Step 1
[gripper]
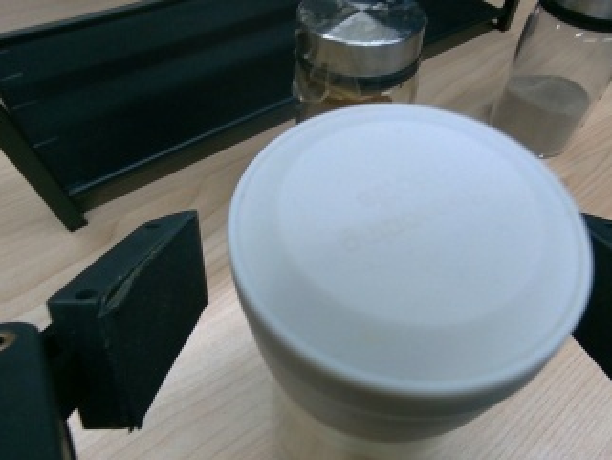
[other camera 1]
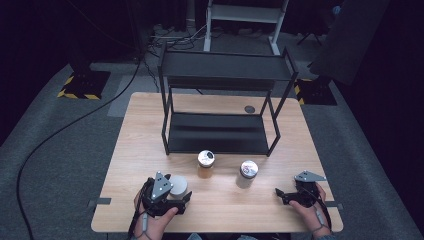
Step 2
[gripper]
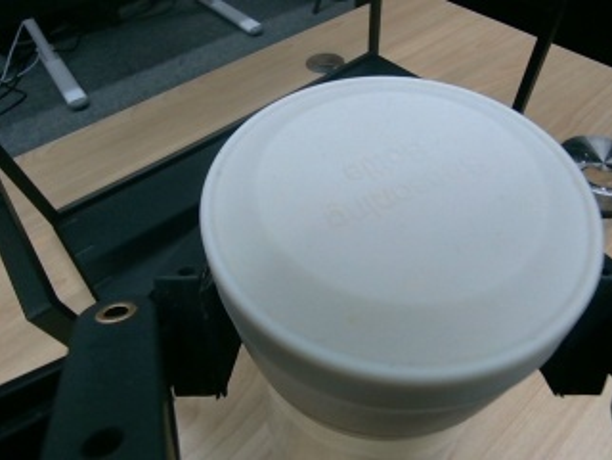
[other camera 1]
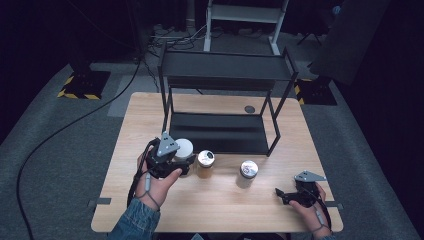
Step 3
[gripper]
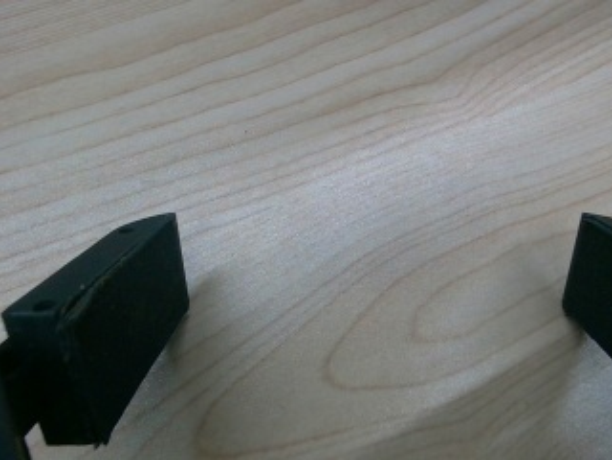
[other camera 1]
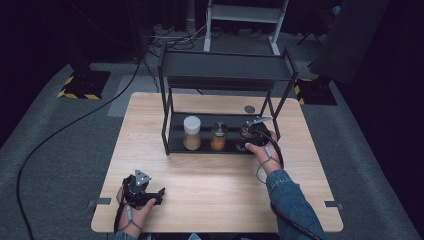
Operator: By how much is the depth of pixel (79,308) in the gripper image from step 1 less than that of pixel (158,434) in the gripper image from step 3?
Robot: 3.2cm
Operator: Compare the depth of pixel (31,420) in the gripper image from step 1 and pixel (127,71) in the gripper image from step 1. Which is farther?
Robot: pixel (127,71) in the gripper image from step 1
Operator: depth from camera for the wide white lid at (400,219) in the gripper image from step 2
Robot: roughly 6.7cm
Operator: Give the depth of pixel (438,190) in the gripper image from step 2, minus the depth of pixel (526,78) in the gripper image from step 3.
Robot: -6.1cm
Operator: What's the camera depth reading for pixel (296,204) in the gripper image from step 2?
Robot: roughly 7.1cm
